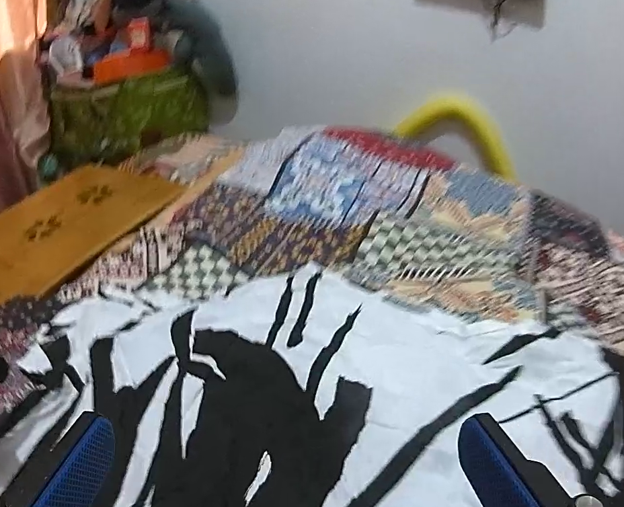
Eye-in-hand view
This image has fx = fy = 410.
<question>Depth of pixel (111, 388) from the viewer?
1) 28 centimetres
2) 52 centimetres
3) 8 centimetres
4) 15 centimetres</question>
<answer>1) 28 centimetres</answer>
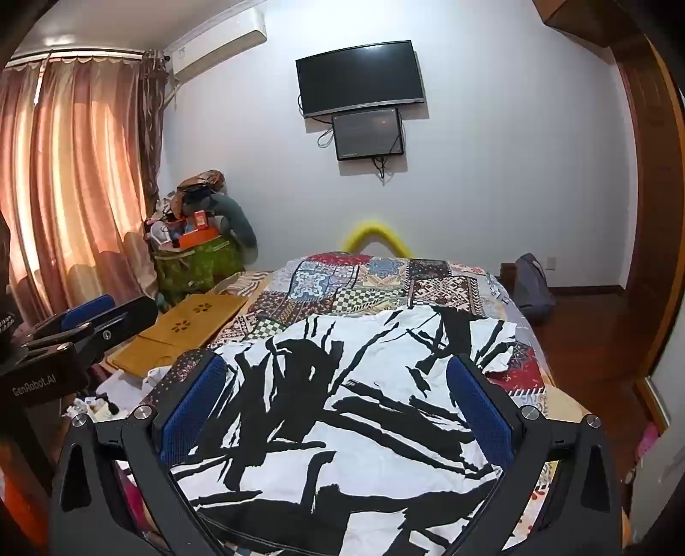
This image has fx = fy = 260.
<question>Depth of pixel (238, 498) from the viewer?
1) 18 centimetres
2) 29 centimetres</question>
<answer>1) 18 centimetres</answer>
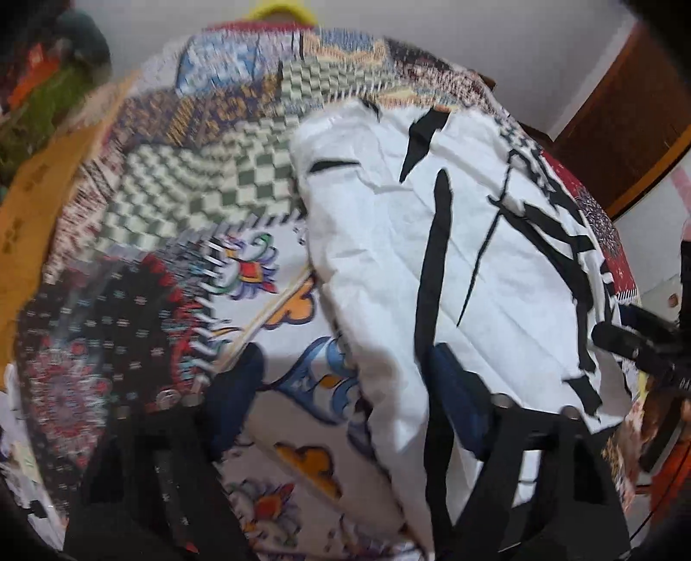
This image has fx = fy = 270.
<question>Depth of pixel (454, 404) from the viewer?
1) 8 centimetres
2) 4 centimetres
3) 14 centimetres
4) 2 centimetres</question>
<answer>1) 8 centimetres</answer>
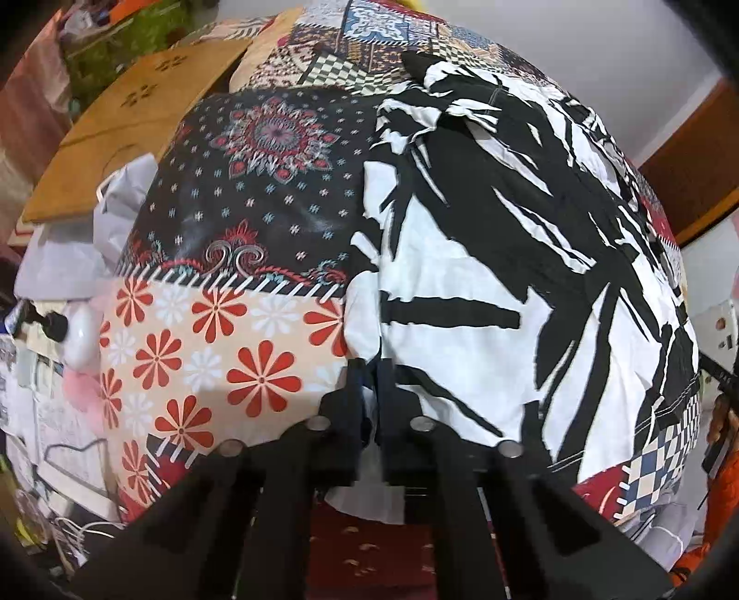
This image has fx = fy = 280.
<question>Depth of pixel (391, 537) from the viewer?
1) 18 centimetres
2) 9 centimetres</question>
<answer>2) 9 centimetres</answer>
